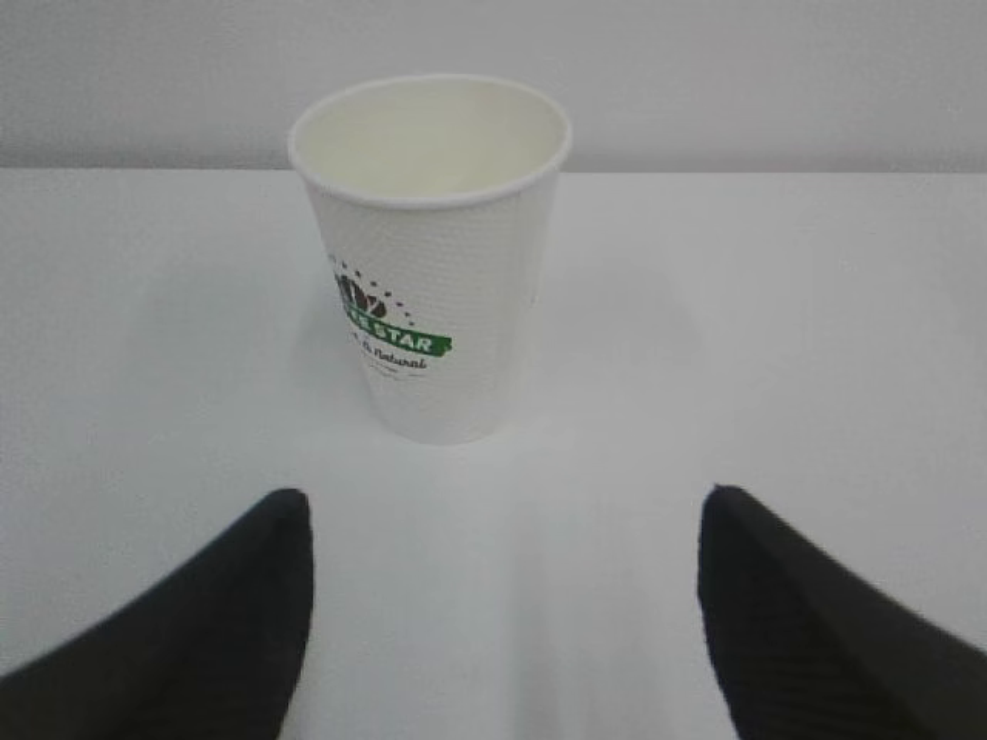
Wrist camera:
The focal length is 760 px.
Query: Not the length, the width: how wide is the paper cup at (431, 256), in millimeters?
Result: Roughly 71 mm
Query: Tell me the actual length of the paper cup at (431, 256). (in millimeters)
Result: Roughly 115 mm
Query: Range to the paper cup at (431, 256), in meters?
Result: Roughly 0.220 m
